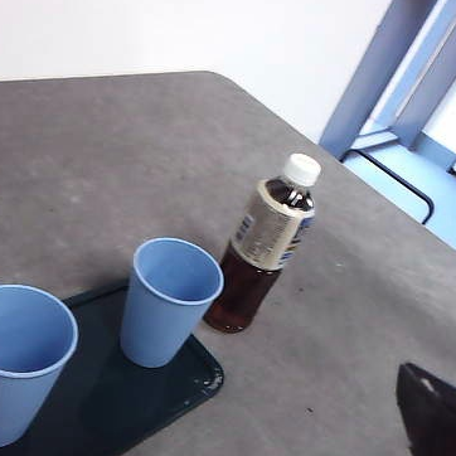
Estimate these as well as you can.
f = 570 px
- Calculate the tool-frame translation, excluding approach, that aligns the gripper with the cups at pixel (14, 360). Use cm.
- Aligning the claw with the cups at pixel (14, 360) in the end effector's frame takes 14.4 cm to the left and 17.5 cm down.
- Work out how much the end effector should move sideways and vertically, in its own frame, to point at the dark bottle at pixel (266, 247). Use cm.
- In the end effector's frame, pointing the fingers straight at the dark bottle at pixel (266, 247) calls for a shift of 7.0 cm to the right and 12.3 cm down.
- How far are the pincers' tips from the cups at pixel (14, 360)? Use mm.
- About 370 mm straight-line.
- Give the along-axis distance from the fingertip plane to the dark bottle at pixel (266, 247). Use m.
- Estimated 0.413 m.
